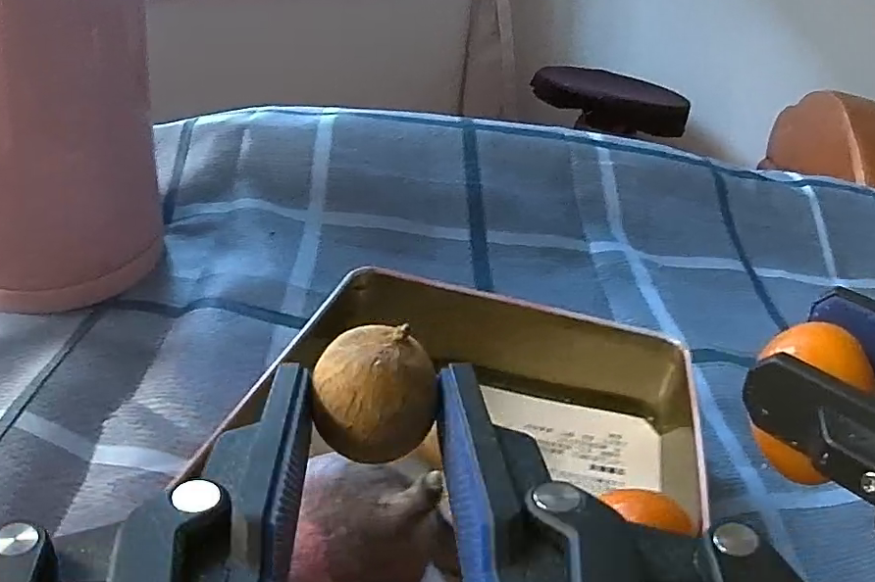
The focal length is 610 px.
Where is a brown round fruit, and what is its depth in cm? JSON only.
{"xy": [375, 404], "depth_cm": 10.8}
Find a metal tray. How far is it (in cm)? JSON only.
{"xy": [608, 345], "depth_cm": 23.8}
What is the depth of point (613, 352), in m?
0.24
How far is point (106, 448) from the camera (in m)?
0.20
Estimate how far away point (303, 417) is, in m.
0.11
